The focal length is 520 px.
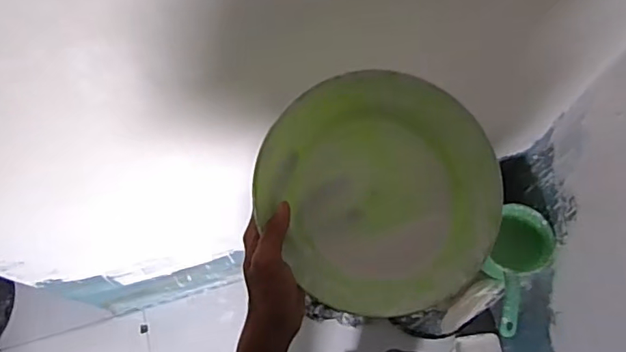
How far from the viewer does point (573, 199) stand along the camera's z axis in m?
0.994

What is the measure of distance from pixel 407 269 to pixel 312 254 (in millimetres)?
88

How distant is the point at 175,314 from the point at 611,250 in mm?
1146

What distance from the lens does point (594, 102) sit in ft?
2.939

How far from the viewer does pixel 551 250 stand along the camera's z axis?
1069mm

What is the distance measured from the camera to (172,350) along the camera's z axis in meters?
1.520

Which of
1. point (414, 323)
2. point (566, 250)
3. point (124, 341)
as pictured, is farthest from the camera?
point (124, 341)

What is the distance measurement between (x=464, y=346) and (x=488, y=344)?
6.6cm

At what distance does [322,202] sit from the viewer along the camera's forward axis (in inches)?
19.47

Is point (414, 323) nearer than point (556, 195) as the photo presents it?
No

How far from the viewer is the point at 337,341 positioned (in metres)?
1.494

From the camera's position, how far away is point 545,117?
1095 mm

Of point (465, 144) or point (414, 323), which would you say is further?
point (414, 323)

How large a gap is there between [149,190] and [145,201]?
0.083ft

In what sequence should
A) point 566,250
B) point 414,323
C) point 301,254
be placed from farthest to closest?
point 414,323 > point 566,250 > point 301,254

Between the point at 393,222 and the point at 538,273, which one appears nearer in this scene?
the point at 393,222

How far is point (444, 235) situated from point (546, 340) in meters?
0.838

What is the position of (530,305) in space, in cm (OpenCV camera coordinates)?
(50.6, 30.1, 122.1)

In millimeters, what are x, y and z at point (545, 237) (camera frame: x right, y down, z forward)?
(476, 125, 1076)

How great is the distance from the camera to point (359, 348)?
1.498m

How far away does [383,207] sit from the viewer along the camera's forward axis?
19.57 inches

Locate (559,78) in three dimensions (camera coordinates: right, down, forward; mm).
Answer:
(488, -193, 1039)

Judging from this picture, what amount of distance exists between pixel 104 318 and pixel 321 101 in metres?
1.356
